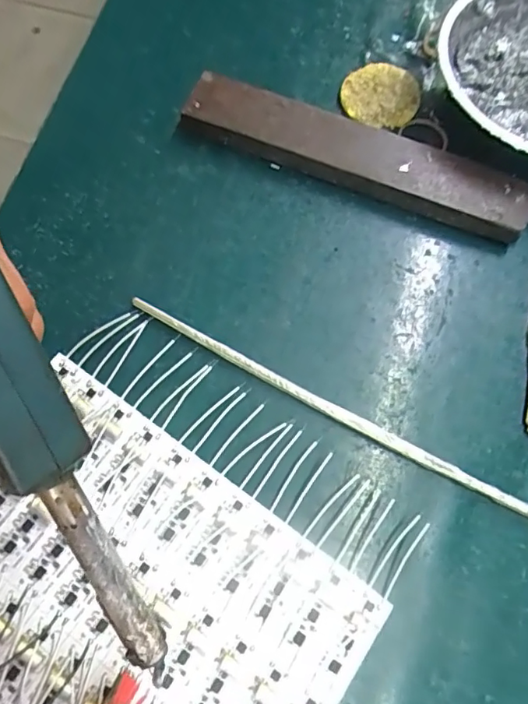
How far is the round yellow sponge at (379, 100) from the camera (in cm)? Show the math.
Edge pixels: (339, 96), (421, 96)
True size ≈ 4.9 cm
Size in pixels = 421 - 339 = 82 px
Focal length ≈ 530 px
Distance from the camera = focal length * true size / size in pixels = 530 * 4.9 / 82 = 31.7 cm
